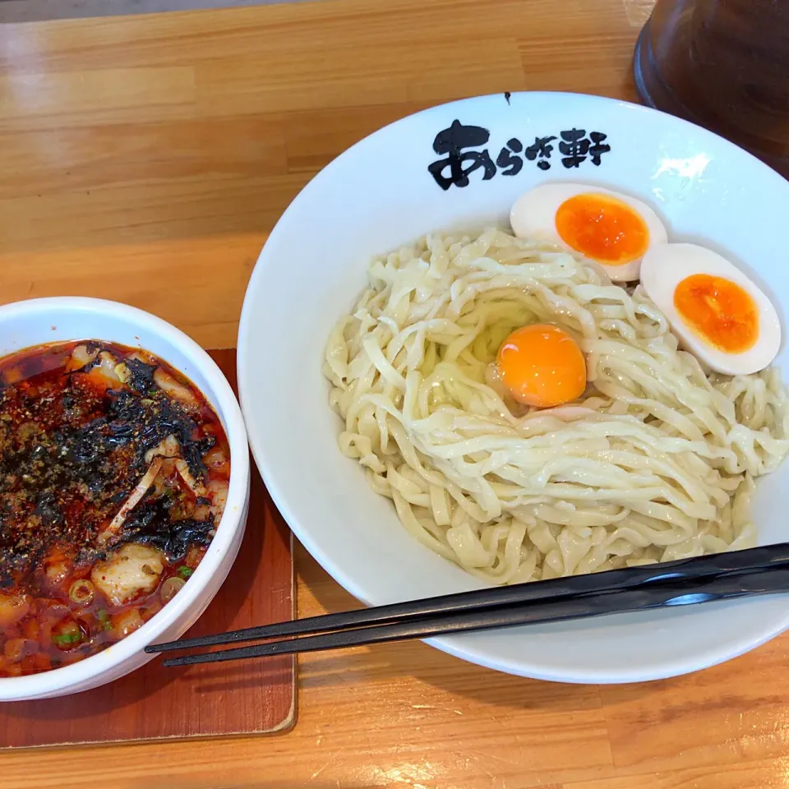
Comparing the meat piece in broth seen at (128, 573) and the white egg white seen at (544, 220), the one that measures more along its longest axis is the white egg white.
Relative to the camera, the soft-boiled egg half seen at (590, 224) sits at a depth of 368 millimetres.
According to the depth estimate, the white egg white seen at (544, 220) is 368 millimetres from the camera.
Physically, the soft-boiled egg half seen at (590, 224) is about 57 millimetres in length.
